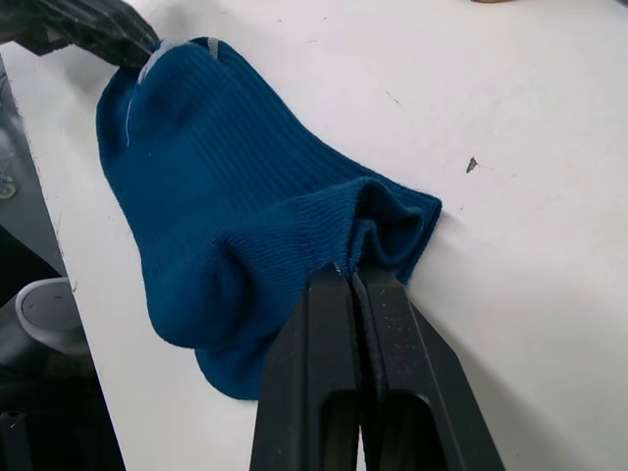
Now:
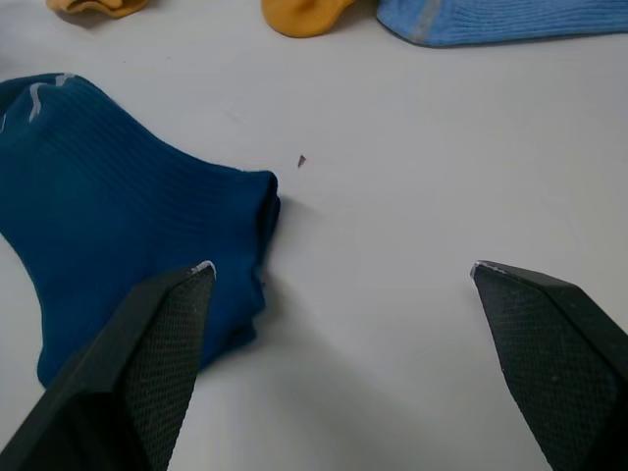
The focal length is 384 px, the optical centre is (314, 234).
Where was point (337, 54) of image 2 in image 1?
[532, 28]
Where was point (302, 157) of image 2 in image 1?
[473, 160]
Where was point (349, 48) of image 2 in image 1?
[551, 20]
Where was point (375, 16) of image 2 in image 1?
out of view
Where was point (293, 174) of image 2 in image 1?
[460, 181]
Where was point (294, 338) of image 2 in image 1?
hidden
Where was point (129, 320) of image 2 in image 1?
on the gripper
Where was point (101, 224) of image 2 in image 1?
[244, 206]
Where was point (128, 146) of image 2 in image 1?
[277, 123]
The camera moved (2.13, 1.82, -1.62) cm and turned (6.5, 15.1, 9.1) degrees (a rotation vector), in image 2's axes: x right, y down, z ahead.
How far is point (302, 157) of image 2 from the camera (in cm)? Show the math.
In image 1: (473, 160)
Lens distortion: small
Without the rotation = (473, 160) rotated by (-6.5, -15.1, -9.1) degrees = (353, 193)
Shift in x = 353 - 302 = 51 px
Pixels from centre = 353 - 314 = 39 px
Depth = (focal length * move right - pixels from centre * move ahead) / shift = (384 * 2.13 - 39 * (-1.62)) / 51 = (817.92 - (-63.18)) / 51 = 881.1 / 51 = 17.3 cm
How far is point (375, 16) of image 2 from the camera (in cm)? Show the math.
In image 1: out of view, so can't triangulate
Depth by eye: about 21.6 cm
